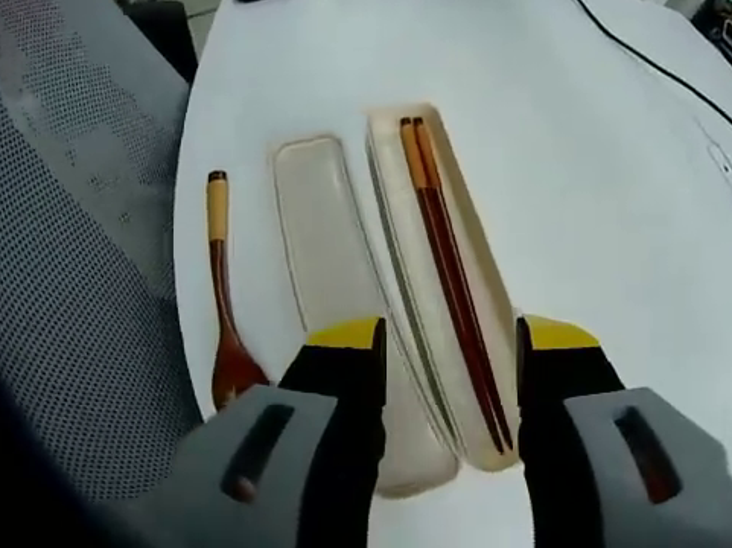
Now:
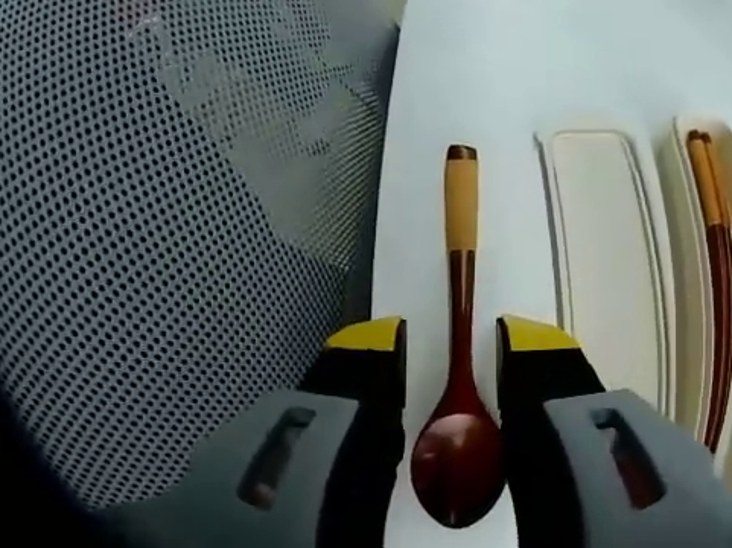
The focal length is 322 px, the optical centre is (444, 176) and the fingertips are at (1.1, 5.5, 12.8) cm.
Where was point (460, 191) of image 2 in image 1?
[216, 202]
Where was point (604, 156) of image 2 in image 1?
[317, 156]
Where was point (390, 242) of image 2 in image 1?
[179, 246]
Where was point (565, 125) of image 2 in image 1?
[286, 140]
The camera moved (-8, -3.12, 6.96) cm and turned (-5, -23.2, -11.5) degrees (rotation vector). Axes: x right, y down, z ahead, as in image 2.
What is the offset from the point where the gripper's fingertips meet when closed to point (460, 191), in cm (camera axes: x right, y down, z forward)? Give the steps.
Same point in image 1: (216, 202)
Lens distortion: too large to triangulate
Depth by eye ≈ 15.4 cm
Right of the camera = (x - centre x) × depth / focal length = (460 - 444) × 15.4 / 322 = 0.8 cm
Down from the camera = (y - centre y) × depth / focal length = (191 - 176) × 15.4 / 322 = 0.7 cm
Offset = (right, down, depth) - fingertips = (0.8, 0.7, 15.4) - (1.1, 5.5, 12.8) = (-0.3, -4.8, 2.6) cm
If I closed now, would that point be between the fingertips? no
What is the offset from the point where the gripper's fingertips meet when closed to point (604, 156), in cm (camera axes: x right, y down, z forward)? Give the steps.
Same point in image 1: (317, 156)
Lens distortion: too large to triangulate
Depth by eye ≈ 16.3 cm
Right of the camera ≈ 8.9 cm
Down from the camera ≈ -1.1 cm
Offset = (right, down, depth) - fingertips = (8.9, -1.1, 16.3) - (1.1, 5.5, 12.8) = (7.8, -6.6, 3.5) cm
If I closed now, would that point be between the fingertips? no
